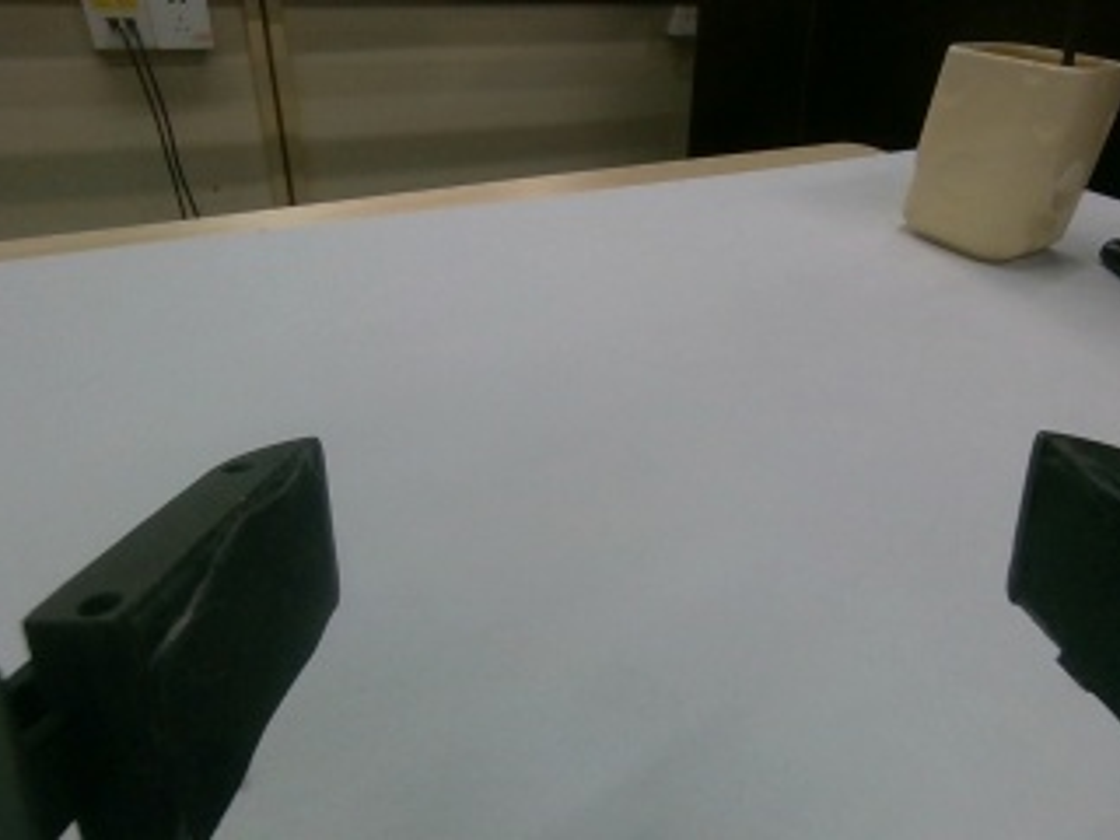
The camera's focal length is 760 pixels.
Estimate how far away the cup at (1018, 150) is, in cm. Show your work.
True size ~ 9.5 cm
Edges: (924, 124), (1089, 171)
Size in the image = sqrt((1089 - 924)**2 + (171 - 124)**2) = 172 px
Distance = focal length * true size / size in the image = 760 * 9.5 / 172 = 42.0 cm
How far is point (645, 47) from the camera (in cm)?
171.4
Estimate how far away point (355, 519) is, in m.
0.227
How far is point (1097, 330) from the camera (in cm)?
38.5
